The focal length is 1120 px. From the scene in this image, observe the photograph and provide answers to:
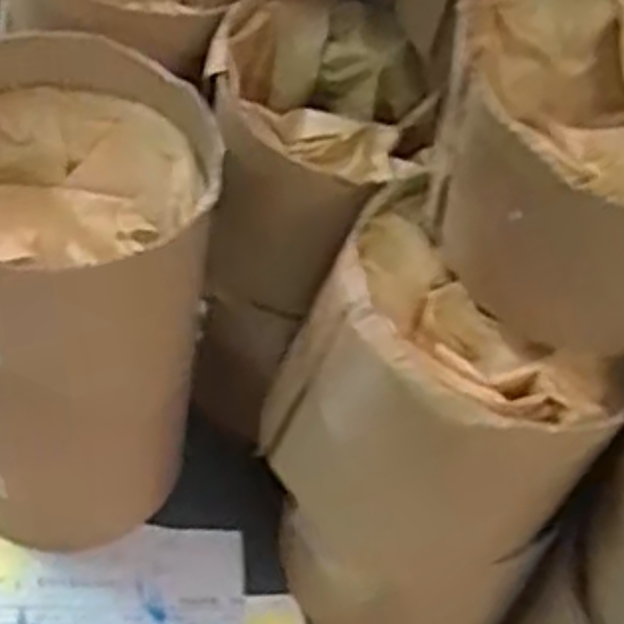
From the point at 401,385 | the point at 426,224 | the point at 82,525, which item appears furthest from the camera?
the point at 82,525

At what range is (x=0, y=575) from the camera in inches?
20.88

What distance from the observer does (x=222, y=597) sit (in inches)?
21.13

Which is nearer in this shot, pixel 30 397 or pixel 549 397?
pixel 549 397

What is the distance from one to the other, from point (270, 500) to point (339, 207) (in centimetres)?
17.7

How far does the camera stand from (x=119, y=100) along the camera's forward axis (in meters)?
0.449

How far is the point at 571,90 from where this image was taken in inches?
14.30

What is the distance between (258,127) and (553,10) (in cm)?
12.9

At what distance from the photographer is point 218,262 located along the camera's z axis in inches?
19.71

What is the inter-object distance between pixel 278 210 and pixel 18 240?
4.44 inches

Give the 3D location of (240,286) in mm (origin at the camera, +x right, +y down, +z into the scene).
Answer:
(-32, -12, 500)

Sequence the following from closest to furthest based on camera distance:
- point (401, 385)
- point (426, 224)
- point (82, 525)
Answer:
point (401, 385)
point (426, 224)
point (82, 525)

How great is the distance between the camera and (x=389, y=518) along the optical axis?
475mm

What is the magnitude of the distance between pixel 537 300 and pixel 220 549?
23.2 centimetres

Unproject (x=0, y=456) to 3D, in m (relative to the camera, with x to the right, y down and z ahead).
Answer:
(-0.131, 0.060, 0.471)

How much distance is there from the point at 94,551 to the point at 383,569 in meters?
0.141

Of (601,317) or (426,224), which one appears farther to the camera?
(426,224)

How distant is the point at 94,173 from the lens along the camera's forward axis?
0.443 metres

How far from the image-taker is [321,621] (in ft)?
1.751

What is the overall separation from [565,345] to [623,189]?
9.8 centimetres

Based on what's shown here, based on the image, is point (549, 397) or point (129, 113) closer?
point (549, 397)

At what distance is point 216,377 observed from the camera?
55.3 centimetres

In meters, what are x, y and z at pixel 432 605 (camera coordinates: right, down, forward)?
(0.051, 0.126, 0.501)
